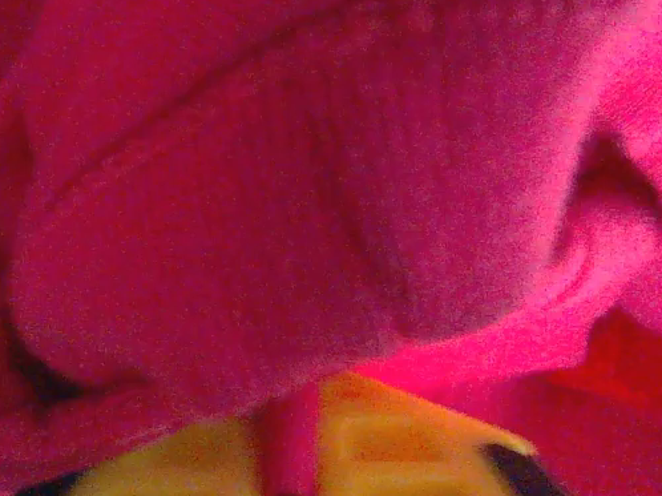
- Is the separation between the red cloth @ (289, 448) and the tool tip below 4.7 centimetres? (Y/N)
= Y
